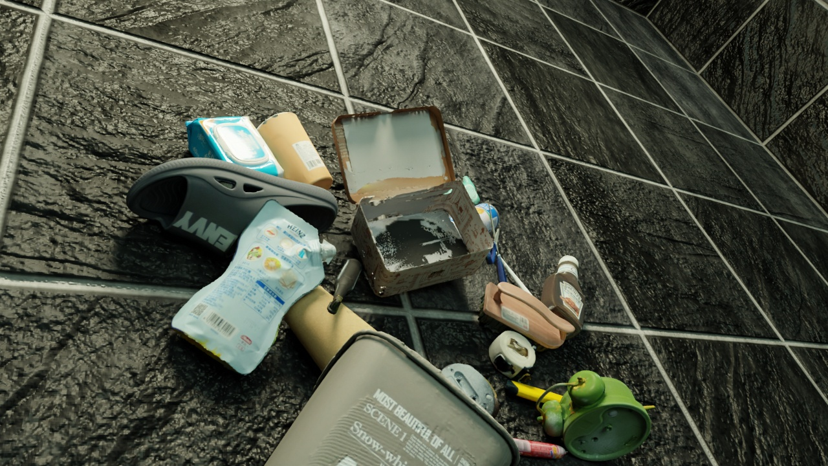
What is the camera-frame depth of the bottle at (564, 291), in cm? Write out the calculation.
Opposite edges: (560, 258), (571, 337)
Physical span across the line of sight ~ 13.7 cm
Span in pixels = sqrt((571 - 560)**2 + (337 - 258)**2) = 80 px
Focal length ~ 590 px
Distance from the camera = focal length * physical span / span in pixels = 590 * 13.7 / 80 = 101.0 cm
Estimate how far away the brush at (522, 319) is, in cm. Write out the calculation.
Opposite edges: (486, 284), (574, 331)
Physical span across the line of sight ~ 15.1 cm
Span in pixels = sqrt((574 - 486)**2 + (331 - 284)**2) = 100 px
Distance from the camera = focal length * physical span / span in pixels = 590 * 15.1 / 100 = 89.1 cm
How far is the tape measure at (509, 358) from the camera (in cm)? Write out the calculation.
Opposite edges: (511, 330), (511, 379)
Physical span across the line of sight ~ 7.1 cm
Span in pixels = 379 - 330 = 49 px
Distance from the camera = focal length * physical span / span in pixels = 590 * 7.1 / 49 = 85.5 cm
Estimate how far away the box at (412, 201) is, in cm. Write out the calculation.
Opposite edges: (390, 111), (433, 284)
Physical span across the line of sight ~ 26.5 cm
Span in pixels = sqrt((433 - 390)**2 + (284 - 111)**2) = 178 px
Distance from the camera = focal length * physical span / span in pixels = 590 * 26.5 / 178 = 87.8 cm
